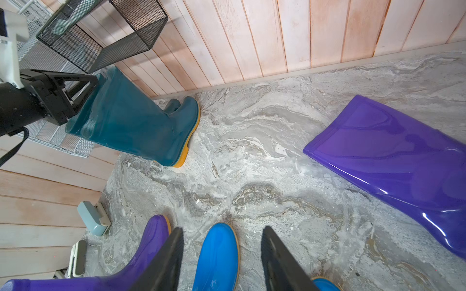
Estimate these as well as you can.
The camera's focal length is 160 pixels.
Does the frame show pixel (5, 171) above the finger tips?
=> Yes.
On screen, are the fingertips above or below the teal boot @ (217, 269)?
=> Above.
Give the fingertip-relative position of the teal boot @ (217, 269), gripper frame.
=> 0.5 inches to the left, 10.3 inches down, 4.8 inches forward.
